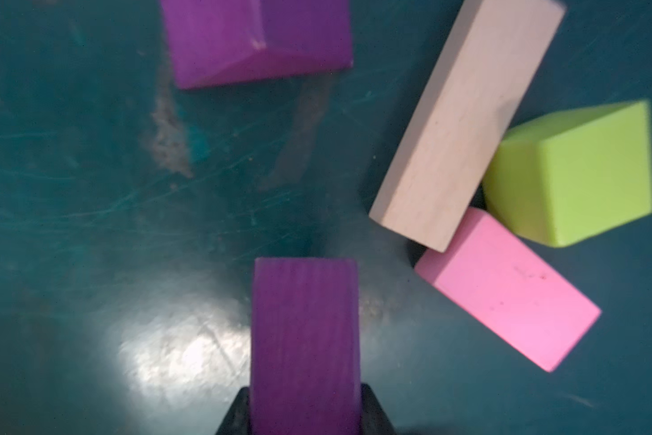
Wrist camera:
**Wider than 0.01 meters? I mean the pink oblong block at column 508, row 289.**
yes

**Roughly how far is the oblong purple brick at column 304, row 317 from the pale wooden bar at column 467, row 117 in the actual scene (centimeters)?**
approx 7.4 centimeters

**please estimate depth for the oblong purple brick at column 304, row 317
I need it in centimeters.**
About 8.2 centimeters.

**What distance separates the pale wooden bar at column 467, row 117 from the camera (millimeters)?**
Looks like 92 millimeters.

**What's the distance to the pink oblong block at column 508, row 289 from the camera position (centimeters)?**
Depth: 10.5 centimeters.

